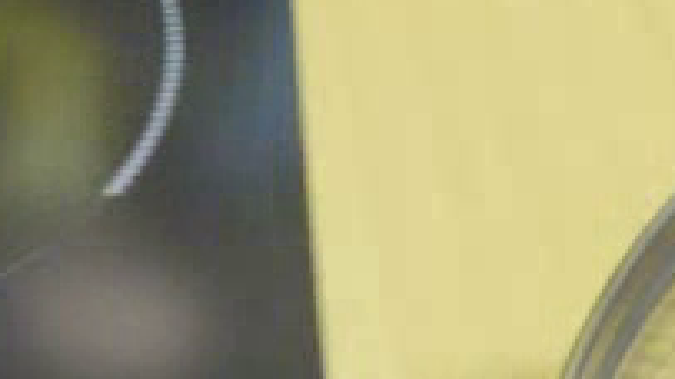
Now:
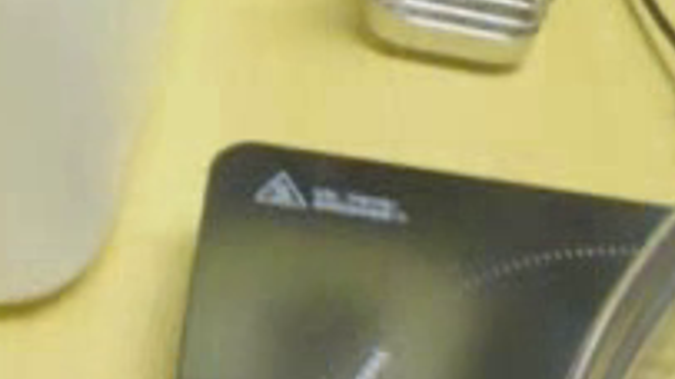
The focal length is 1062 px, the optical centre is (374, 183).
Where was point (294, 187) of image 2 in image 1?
out of view
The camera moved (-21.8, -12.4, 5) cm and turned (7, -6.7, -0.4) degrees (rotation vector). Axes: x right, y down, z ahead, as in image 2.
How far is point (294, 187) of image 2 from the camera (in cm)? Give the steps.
Same point in image 1: out of view, so can't triangulate
Estimated depth: about 28.9 cm
